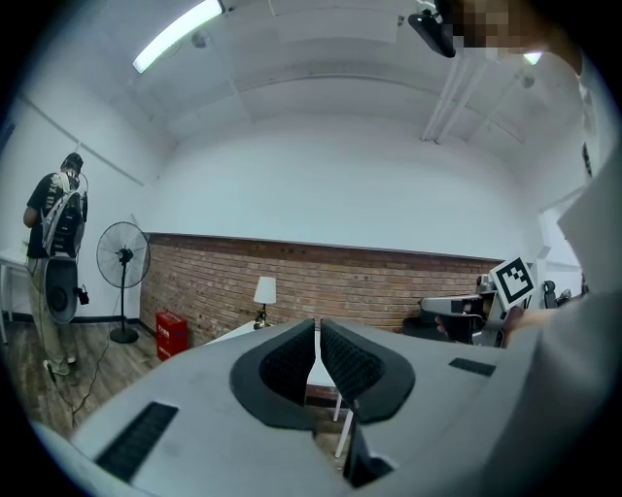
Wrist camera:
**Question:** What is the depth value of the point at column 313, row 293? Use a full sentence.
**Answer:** The point at column 313, row 293 has a depth from the camera of 115.0 cm.

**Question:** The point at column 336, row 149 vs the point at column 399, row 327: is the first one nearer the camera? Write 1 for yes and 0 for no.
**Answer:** 0

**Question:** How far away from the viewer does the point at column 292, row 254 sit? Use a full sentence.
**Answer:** The point at column 292, row 254 appears at a camera distance of 123.9 cm.

